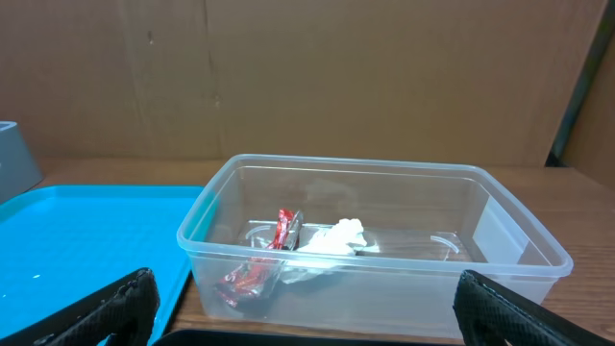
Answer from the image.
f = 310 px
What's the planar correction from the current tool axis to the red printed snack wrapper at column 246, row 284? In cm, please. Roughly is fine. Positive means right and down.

[-5, 13]

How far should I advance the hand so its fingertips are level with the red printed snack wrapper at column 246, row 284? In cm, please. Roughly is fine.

13

